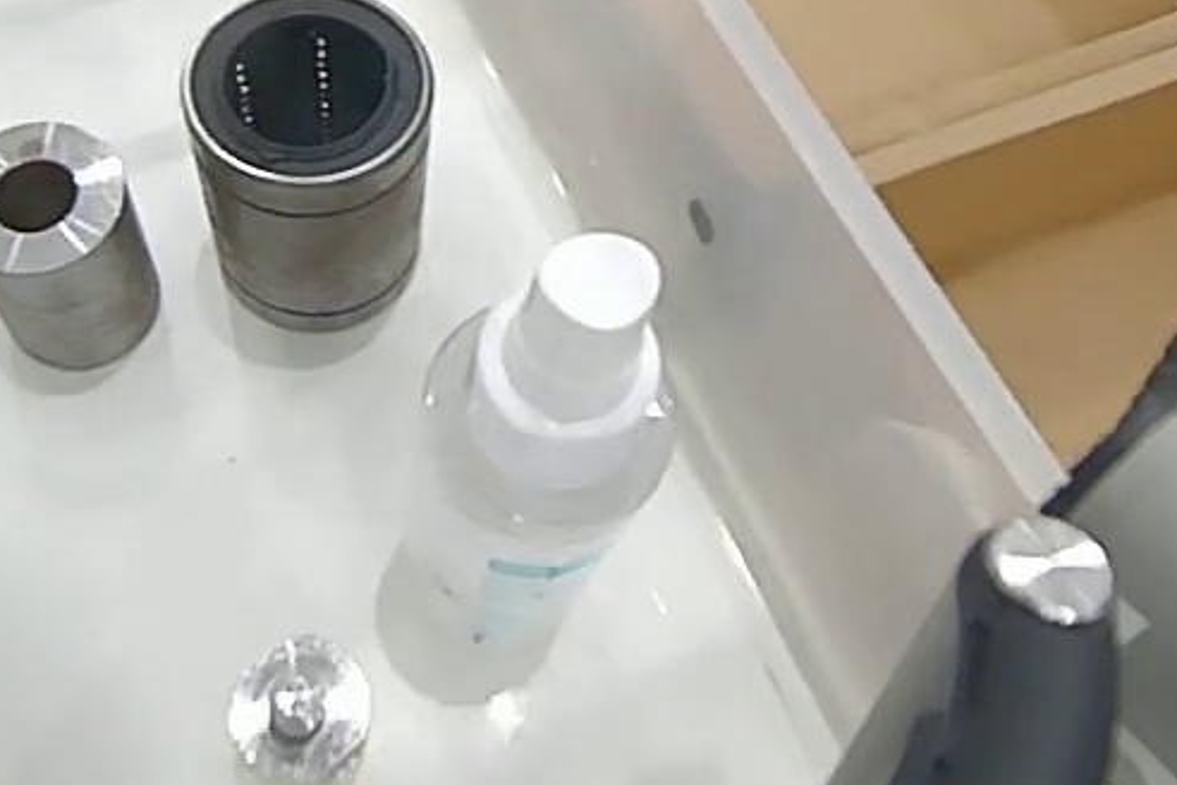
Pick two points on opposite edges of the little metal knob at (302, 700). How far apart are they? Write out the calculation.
Real span ~ 2.8 cm
Edge pixels: (284, 782), (317, 635)
Span in the image = sqrt((317 - 284)**2 + (782 - 635)**2) = 151 px
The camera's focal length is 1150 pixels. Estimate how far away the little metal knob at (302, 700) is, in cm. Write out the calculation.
Distance = focal length * real span / span in the image = 1150 * 2.8 / 151 = 21.3 cm
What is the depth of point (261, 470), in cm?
26.9
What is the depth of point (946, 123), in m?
0.244
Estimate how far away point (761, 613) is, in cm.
25.8
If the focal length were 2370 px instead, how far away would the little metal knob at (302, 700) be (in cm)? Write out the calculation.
Distance = focal length * real span / span in the image = 2370 * 2.8 / 151 = 43.9 cm
